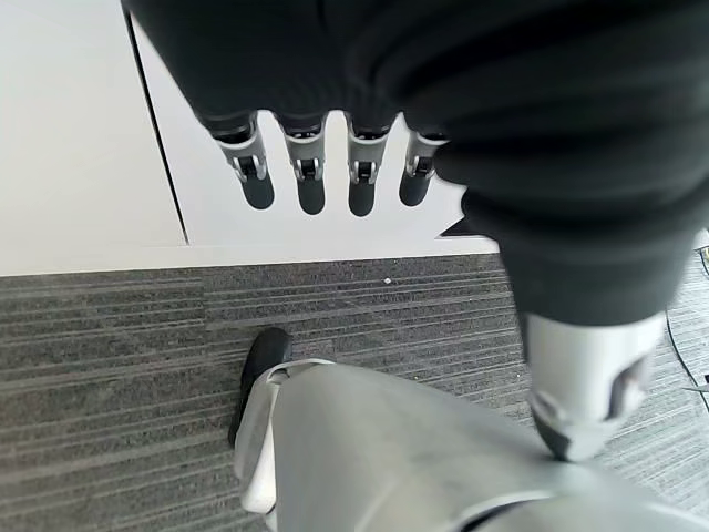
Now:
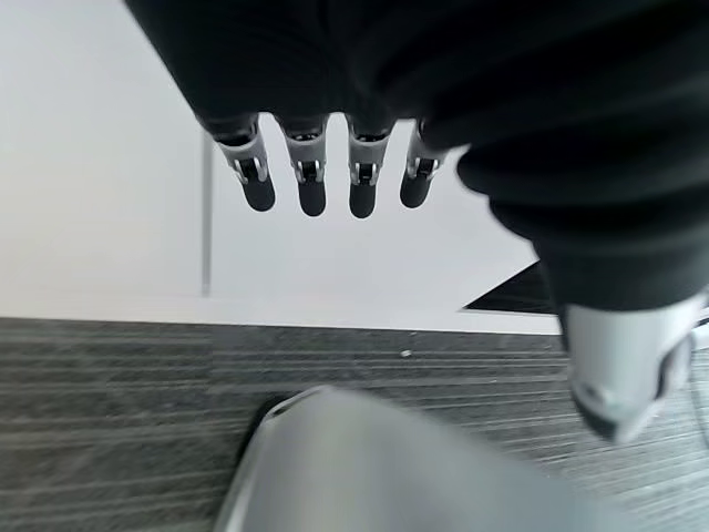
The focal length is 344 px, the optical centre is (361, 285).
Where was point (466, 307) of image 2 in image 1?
[443, 234]
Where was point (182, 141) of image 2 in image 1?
[129, 111]
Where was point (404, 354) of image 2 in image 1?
[386, 281]
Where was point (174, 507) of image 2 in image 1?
[193, 422]
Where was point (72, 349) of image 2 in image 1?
[75, 300]
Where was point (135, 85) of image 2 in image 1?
[71, 65]
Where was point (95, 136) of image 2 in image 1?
[45, 115]
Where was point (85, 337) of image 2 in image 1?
[84, 288]
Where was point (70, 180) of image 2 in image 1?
[31, 155]
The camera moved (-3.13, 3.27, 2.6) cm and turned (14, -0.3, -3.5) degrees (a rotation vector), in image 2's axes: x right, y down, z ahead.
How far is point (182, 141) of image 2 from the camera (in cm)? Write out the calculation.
Match in image 1: (129, 111)
Lens distortion: small
With the camera's turn undone = (129, 111) rotated by (-14, 0.3, 3.5) degrees = (160, 195)
Parallax in y = 195 - 141 = 54 px
Pixels from centre = 195 - 285 = -90 px
Depth = (focal length * move down - pixels from centre * move ahead) / parallax = (344 * 3.27 - (-90) * 2.6) / 54 = (1124.88 - (-234)) / 54 = 1358.88 / 54 = 25.2 cm
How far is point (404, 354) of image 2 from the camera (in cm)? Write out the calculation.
Match in image 1: (386, 281)
Lens distortion: small
With the camera's turn undone = (386, 281) rotated by (-14, 0.3, 3.5) degrees = (386, 368)
Parallax in x = 386 - 404 = -18 px
Pixels from centre = 386 - 361 = 25 px
Depth = (focal length * move right - pixels from centre * move ahead) / parallax = (344 * (-3.13) - 25 * 2.6) / (-18) = (-1076.72 - 65) / (-18) = -1141.72 / (-18) = 63.4 cm
